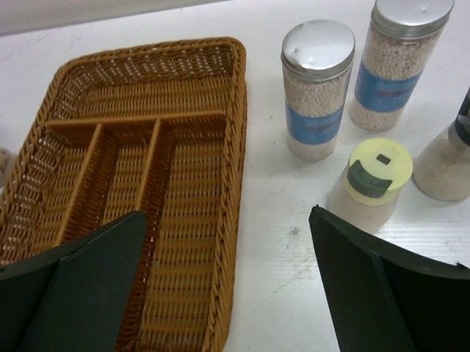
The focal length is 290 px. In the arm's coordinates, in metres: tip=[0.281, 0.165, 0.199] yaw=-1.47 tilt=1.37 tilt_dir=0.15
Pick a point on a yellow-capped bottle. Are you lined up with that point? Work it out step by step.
Yellow-capped bottle: at (371, 183)
Where the gripper would land if it went straight down: (270, 274)
Error right in the image ≈ 0.092 m
Error up in the image ≈ 0.045 m
Image right, in the arm's axes = (cos(yaw), sin(yaw)) = (cos(-1.47), sin(-1.47)) = (0.101, -0.995)
Image up, in the arm's axes = (-sin(yaw), cos(yaw)) = (0.995, 0.101)
Move = error right × image right + error up × image up = 0.092 × (0.101, -0.995) + 0.045 × (0.995, 0.101) = (0.054, -0.087) m
Goal = tip + move = (0.281, 0.165) + (0.054, -0.087) = (0.335, 0.078) m
Distance to move = √(0.054² + (-0.087)²) = 0.102 m
Lined up (within 0.02 m)? 0.102 ≥ 0.02, so no
